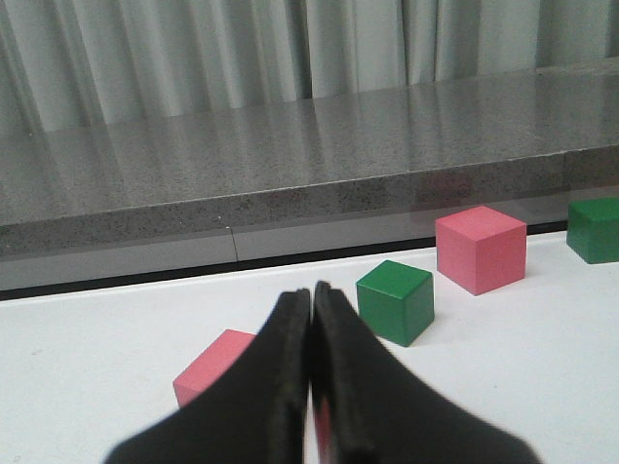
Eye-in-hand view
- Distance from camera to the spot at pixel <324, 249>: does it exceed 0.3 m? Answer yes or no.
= Yes.
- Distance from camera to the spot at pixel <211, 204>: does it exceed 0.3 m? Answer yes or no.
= Yes.
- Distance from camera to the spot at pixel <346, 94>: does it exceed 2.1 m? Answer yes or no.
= No.
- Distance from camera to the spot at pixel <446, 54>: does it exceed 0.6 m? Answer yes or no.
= Yes.
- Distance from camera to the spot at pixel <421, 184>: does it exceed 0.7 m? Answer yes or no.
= No.
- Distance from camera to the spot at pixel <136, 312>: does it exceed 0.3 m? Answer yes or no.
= Yes.
